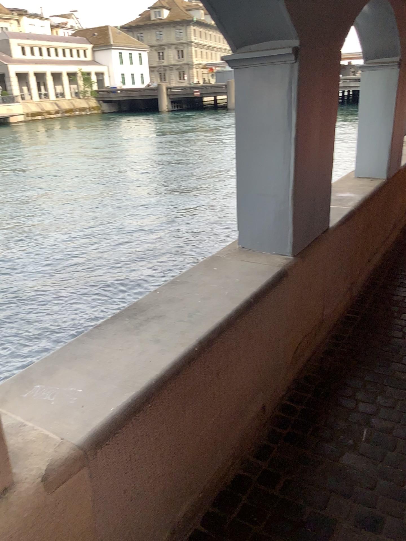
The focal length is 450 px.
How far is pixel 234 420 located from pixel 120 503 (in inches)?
25.8

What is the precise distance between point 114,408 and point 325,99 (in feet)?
5.57

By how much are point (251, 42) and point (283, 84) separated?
9.3 inches

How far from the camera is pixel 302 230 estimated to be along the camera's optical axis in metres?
2.27

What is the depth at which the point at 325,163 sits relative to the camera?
2281 mm

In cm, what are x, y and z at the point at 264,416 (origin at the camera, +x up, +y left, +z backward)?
(-69, -28, -206)

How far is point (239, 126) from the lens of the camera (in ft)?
7.42

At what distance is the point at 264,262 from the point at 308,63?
0.91 m

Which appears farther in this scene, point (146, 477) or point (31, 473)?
point (146, 477)

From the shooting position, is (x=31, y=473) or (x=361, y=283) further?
(x=361, y=283)

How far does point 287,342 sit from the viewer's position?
2170 millimetres

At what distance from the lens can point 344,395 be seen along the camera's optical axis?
7.56 ft

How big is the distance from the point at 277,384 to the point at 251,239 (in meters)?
0.75

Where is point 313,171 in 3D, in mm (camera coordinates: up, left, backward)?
(459, -544, -2215)

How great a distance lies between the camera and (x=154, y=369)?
54.7 inches

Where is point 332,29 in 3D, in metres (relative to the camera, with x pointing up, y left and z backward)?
(1.06, -0.58, -2.03)

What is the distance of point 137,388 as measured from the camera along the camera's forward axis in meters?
1.30

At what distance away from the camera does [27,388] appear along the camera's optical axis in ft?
4.32

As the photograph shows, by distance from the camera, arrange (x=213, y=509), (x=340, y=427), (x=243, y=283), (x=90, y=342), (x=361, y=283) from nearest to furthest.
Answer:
(x=90, y=342) → (x=213, y=509) → (x=243, y=283) → (x=340, y=427) → (x=361, y=283)

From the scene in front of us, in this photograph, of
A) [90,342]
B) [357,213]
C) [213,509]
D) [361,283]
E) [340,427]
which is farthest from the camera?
[361,283]

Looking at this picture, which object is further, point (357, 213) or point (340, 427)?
point (357, 213)

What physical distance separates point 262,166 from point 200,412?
1.23 metres

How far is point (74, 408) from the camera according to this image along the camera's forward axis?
4.05 feet
